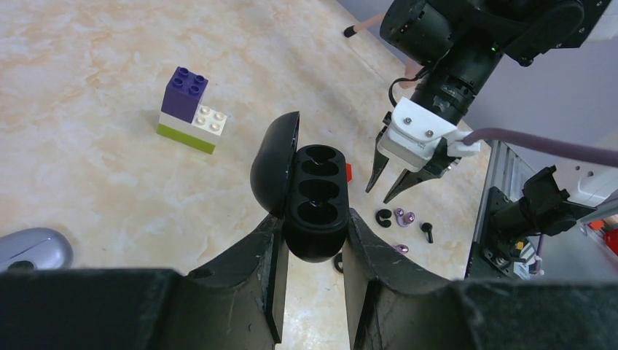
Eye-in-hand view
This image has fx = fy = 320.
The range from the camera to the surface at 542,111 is 73 centimetres.
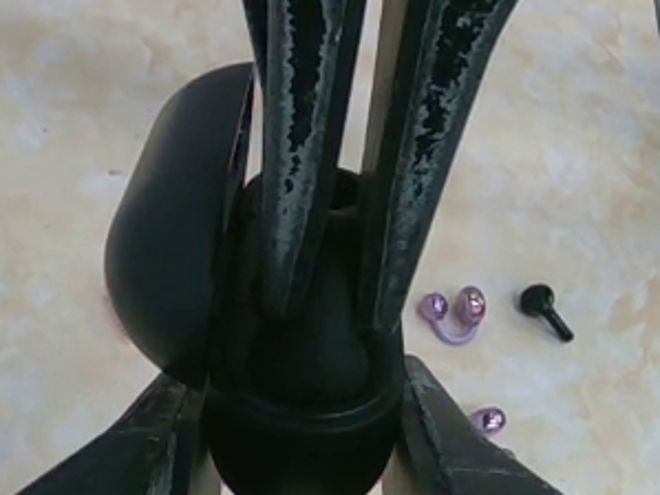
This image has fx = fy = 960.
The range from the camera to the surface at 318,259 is 11 centimetres.
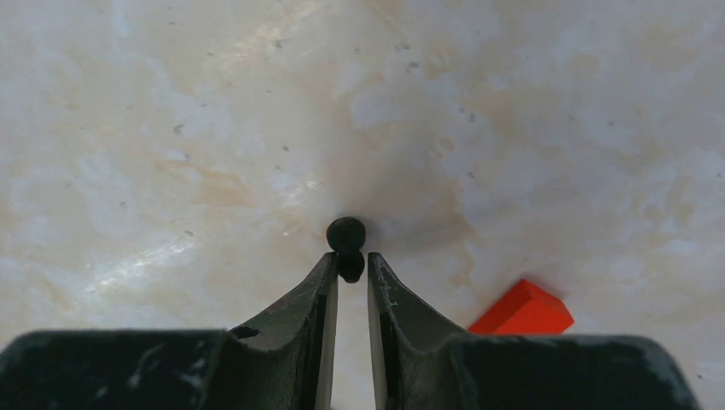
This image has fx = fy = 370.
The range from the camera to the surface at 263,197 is 15 centimetres.
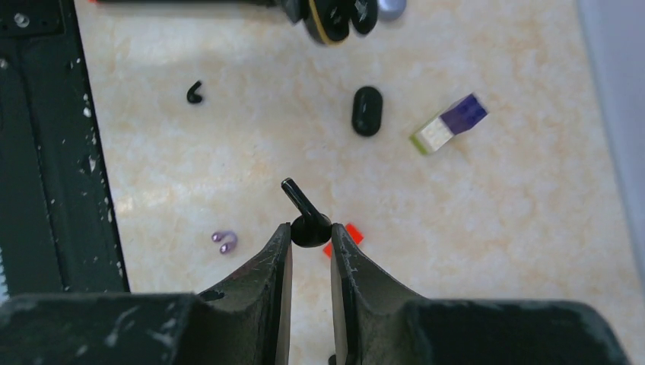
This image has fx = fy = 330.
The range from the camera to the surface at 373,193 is 44 centimetres.
